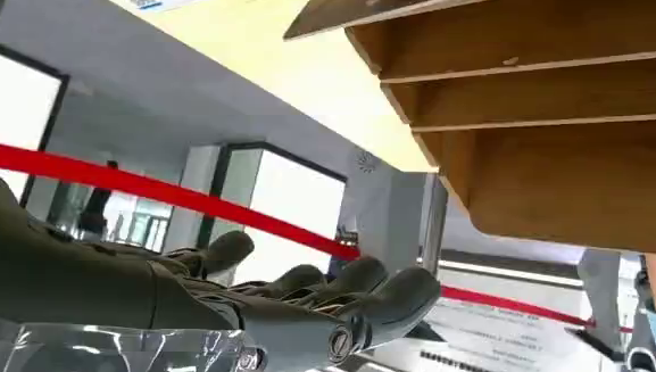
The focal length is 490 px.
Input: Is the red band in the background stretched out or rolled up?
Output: Stretched out
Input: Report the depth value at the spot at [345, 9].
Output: The camera is 4.9 inches from the spot at [345, 9].
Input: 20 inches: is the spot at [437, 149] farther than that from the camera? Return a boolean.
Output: False
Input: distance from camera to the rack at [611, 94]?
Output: Looks like 6.2 inches.
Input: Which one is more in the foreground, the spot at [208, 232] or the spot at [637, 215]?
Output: I'd say the spot at [637, 215].
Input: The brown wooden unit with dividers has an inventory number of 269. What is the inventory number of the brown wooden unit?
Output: The inventory number of the brown wooden unit is 269.
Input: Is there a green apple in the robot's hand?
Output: No, there is no green apple in the robot's hand.
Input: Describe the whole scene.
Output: A dark robotic hand reaches across a tilted indoor view, with a brown wooden unit with shelf-like dividers at the upper right. A red band stretches across the background, where there are grey walls and bright white panels. Part of a clear, shiny object shows at the lower left.
